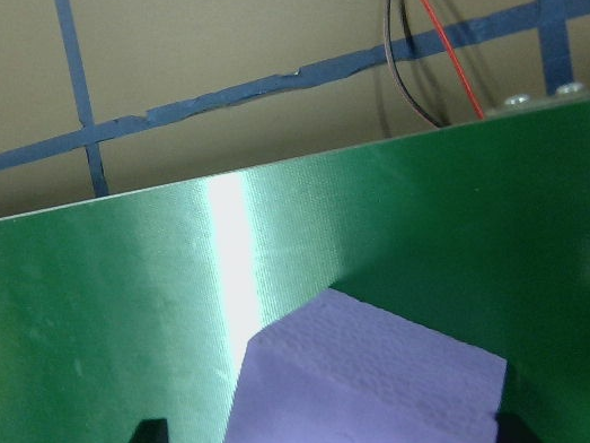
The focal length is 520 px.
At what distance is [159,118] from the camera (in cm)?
27.7

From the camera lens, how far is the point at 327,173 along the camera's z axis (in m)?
0.172

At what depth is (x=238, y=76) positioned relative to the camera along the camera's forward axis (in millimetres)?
258

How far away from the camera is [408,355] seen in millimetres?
145

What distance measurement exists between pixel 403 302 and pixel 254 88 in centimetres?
13.7

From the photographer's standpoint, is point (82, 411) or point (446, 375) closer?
point (446, 375)

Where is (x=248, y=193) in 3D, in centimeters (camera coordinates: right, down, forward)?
(-1.6, -1.0, 18.4)

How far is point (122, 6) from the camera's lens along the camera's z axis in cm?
27.8

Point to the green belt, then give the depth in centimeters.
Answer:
(234,261), 19.0 centimeters

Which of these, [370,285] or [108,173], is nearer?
[370,285]

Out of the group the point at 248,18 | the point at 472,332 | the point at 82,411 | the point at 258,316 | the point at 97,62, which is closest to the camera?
the point at 472,332

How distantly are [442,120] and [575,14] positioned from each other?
0.202 feet

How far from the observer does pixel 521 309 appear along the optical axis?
0.155m

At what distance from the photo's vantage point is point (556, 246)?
0.492 ft

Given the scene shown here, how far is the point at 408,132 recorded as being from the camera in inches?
9.11

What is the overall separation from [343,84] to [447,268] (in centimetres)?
11.2

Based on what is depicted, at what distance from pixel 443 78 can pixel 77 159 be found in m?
0.206

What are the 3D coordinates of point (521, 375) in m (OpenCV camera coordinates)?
(0.069, 0.047, 0.158)
